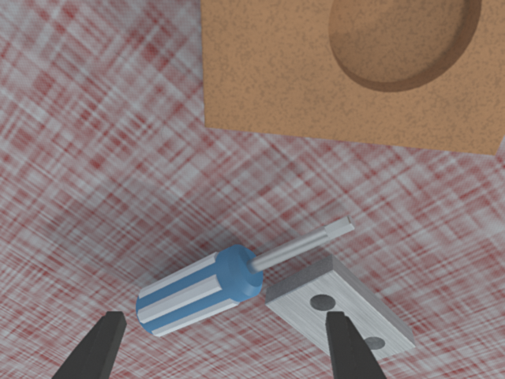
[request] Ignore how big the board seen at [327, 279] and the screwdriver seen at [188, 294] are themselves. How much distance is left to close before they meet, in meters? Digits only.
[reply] 0.012
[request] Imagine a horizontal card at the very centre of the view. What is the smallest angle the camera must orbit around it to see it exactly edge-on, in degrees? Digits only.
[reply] 54
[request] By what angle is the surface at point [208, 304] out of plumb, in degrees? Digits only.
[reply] 84
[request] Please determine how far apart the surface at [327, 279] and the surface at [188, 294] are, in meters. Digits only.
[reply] 0.060
